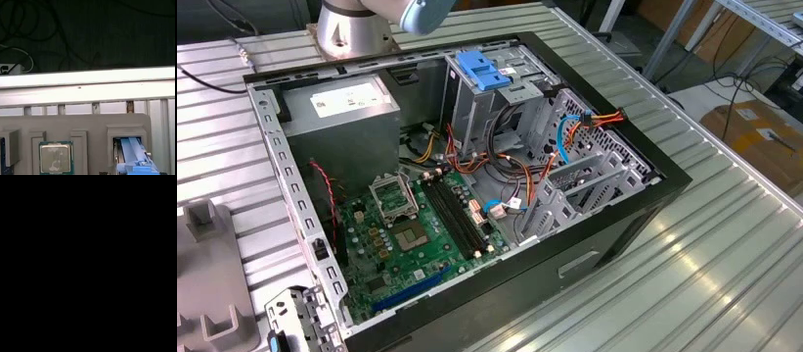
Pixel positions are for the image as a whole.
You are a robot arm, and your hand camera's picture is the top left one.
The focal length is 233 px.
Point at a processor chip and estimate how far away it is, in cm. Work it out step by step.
Location: (55, 157)
Edges: (39, 159), (73, 158)
Span in the image = sqrt((73 - 39)^2 + (159 - 158)^2) = 34 px
True span ≈ 3.6 cm
Depth = focal length * true span / span in the image = 233 * 3.6 / 34 = 24.7 cm
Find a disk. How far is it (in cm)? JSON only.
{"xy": [133, 154], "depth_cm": 17.3}
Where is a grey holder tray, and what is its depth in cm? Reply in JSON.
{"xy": [10, 125], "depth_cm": 26.2}
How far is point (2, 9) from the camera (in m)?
1.098
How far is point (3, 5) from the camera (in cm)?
109.8
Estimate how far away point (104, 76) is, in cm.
27.1
